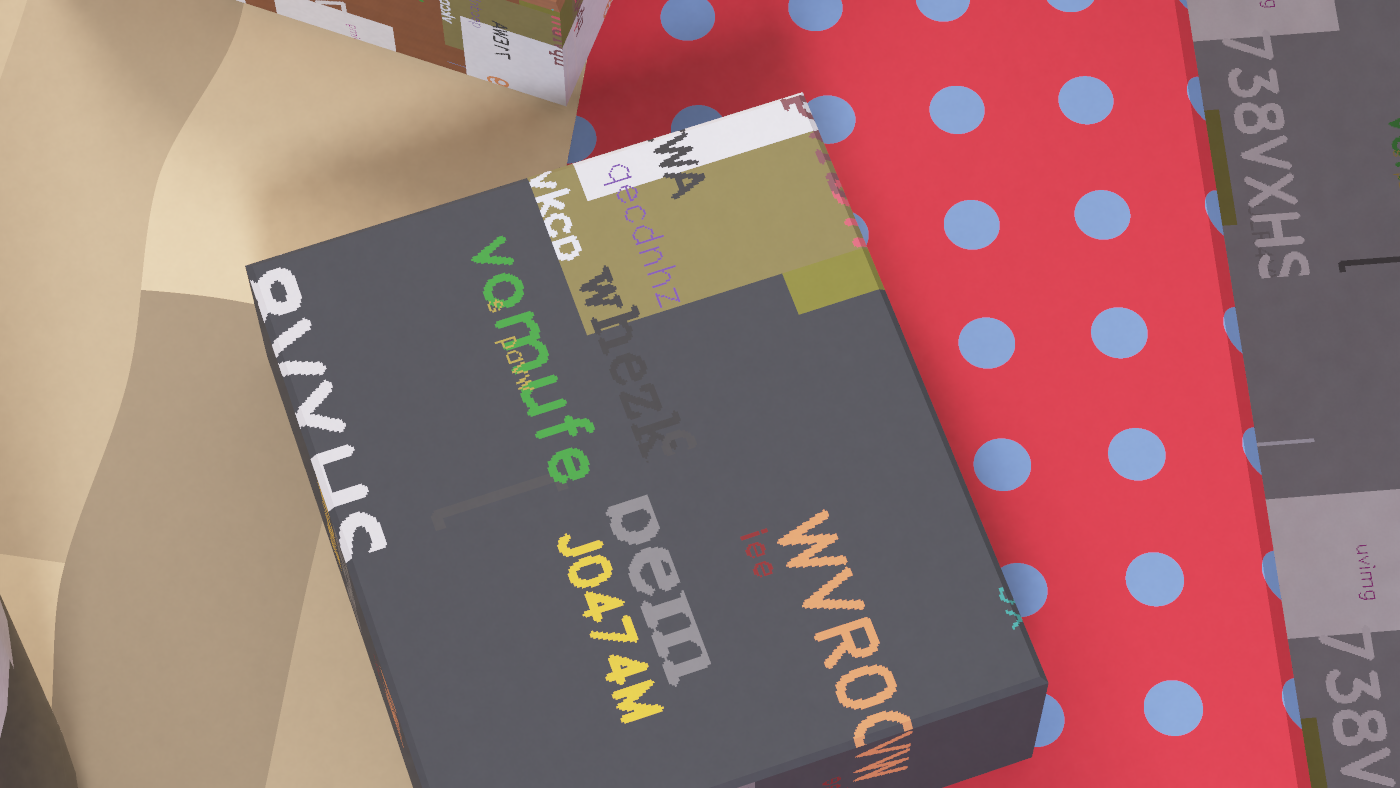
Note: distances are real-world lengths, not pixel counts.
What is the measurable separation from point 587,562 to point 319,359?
0.136 ft

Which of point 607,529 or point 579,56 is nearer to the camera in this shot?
point 607,529

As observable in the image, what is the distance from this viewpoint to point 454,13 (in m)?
0.491

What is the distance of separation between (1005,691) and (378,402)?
3.20 inches

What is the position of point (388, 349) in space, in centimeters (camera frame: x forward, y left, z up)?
(45.9, 3.7, 0.5)

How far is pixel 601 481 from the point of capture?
45.2cm

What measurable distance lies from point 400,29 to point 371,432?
0.227 feet

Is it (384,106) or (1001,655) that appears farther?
(384,106)

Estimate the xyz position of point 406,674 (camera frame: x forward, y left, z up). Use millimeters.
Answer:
(442, 34, -32)

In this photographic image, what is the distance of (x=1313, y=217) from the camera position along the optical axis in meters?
1.416

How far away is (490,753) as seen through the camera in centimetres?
43.8

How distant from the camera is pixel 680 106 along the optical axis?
1.653 feet

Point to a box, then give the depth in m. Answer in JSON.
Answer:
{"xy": [648, 482], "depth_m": 0.452}

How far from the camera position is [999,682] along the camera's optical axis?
0.441m

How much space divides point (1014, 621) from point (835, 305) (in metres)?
0.045

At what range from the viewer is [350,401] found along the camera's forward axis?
0.456m

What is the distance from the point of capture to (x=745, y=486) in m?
0.452

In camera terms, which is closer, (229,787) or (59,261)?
(229,787)
